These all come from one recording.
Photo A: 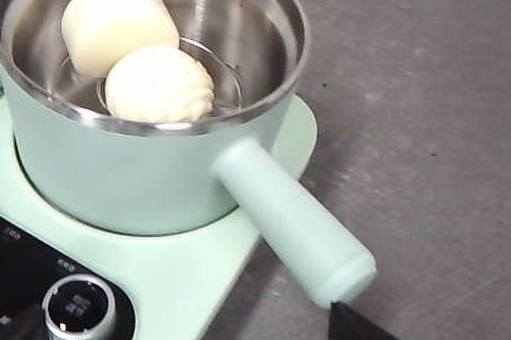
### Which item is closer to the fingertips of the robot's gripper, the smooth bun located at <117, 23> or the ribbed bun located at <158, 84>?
ribbed bun

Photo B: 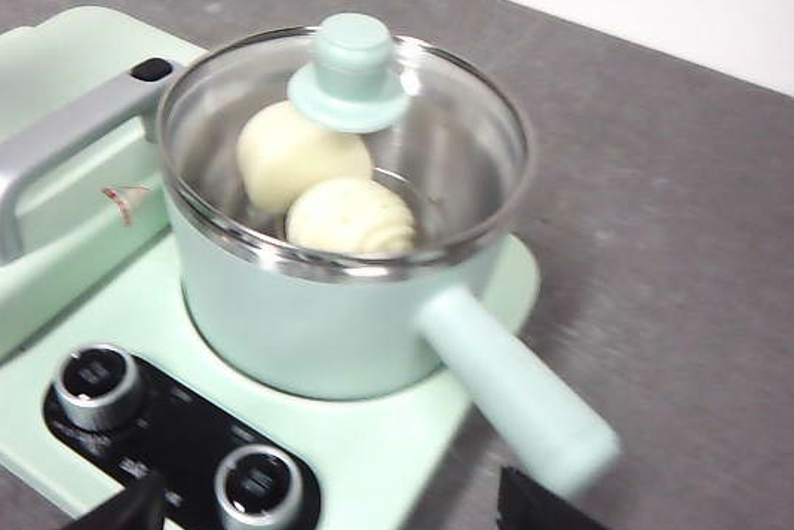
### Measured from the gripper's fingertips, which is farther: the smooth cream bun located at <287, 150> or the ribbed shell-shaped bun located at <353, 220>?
smooth cream bun

